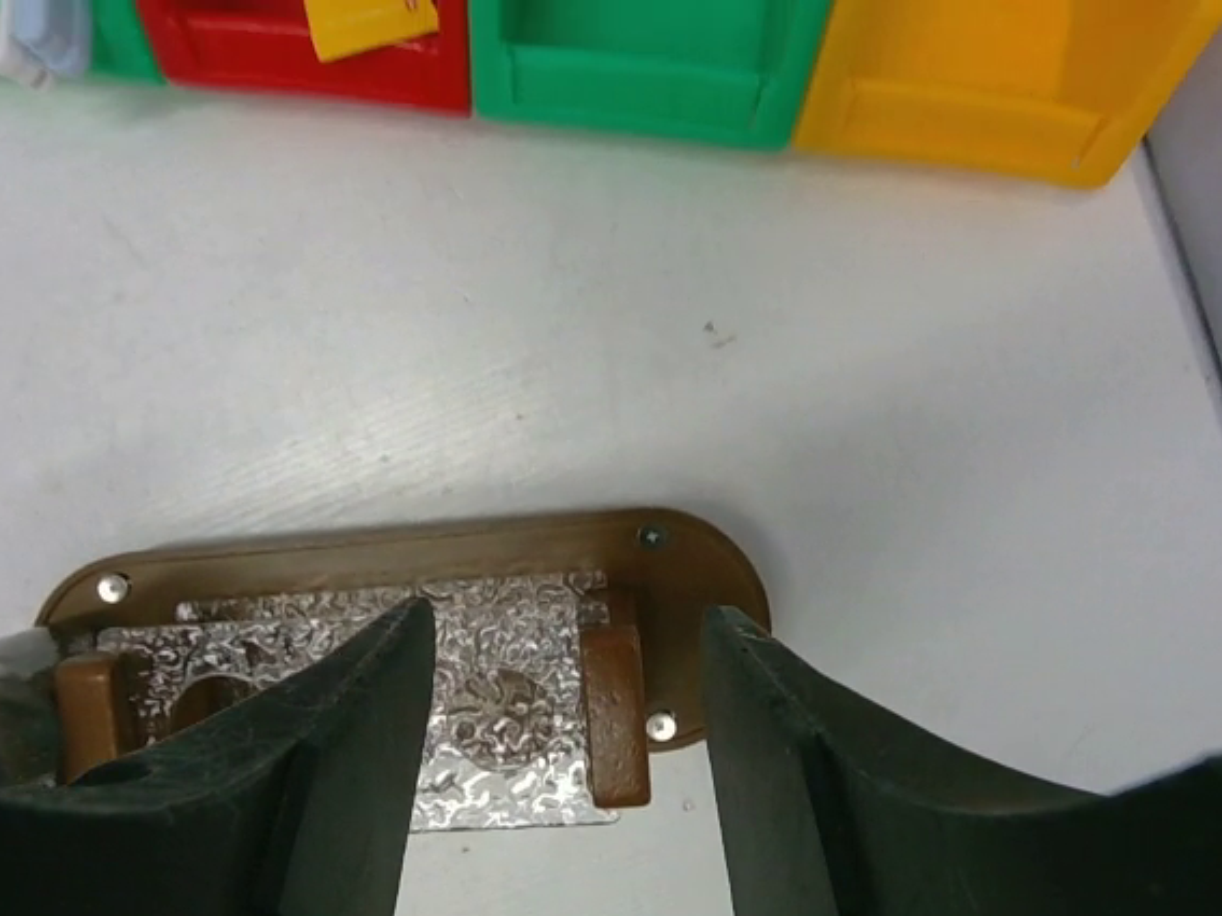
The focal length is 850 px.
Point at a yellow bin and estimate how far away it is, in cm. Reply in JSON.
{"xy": [1022, 87], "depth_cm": 32.4}
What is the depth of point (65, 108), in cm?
35.5
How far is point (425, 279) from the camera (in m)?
0.357
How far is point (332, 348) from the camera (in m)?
0.361
